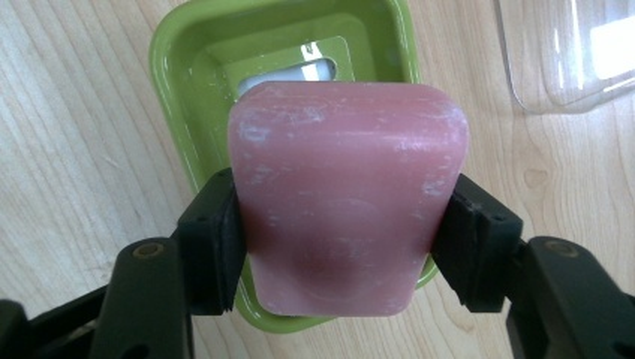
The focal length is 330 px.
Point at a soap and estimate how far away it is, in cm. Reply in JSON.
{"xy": [348, 195], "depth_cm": 6.8}
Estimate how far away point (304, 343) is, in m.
0.173
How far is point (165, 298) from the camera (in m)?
0.053
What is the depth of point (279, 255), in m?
0.080
